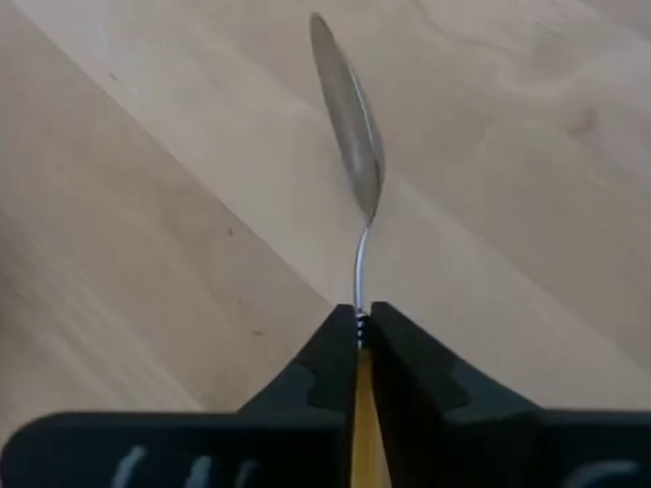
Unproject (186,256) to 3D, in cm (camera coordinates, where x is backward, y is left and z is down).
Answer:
(-13.6, 4.4, 0.4)

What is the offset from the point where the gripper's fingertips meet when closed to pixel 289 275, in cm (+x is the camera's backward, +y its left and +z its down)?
(-2.2, 1.9, -0.9)

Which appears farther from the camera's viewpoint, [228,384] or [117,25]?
[117,25]

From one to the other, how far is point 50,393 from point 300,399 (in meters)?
0.104

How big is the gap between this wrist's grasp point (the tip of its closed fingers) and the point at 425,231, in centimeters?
3.9

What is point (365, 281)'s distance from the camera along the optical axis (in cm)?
13.0

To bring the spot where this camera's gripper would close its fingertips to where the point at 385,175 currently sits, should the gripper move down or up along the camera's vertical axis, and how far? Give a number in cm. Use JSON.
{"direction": "up", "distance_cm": 4.1}

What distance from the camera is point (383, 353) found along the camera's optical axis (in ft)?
0.274

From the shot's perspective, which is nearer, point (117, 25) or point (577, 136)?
point (577, 136)

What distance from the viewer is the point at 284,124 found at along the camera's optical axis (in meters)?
0.148

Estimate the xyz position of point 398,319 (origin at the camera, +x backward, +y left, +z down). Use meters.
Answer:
(-0.096, -0.016, 0.016)

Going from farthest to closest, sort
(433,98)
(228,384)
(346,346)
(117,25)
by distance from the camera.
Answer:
1. (117,25)
2. (433,98)
3. (228,384)
4. (346,346)

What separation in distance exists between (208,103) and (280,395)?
0.120 meters

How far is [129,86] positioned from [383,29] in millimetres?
94

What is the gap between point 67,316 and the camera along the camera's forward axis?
133mm

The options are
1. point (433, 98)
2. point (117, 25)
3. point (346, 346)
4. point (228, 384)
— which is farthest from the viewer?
point (117, 25)

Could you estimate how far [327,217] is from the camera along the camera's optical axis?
136mm

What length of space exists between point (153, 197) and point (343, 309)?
0.080 m

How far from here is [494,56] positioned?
14.9 centimetres

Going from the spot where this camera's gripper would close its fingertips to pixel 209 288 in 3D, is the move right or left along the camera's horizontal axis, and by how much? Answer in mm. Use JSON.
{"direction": "left", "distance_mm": 43}

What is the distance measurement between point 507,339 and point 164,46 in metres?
0.154

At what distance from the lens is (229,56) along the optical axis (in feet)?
0.518

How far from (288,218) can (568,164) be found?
88mm

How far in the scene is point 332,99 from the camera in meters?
0.145

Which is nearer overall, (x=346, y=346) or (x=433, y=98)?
(x=346, y=346)

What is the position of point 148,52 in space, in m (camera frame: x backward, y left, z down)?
(-0.161, 0.066, -0.072)

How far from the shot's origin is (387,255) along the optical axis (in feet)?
0.431
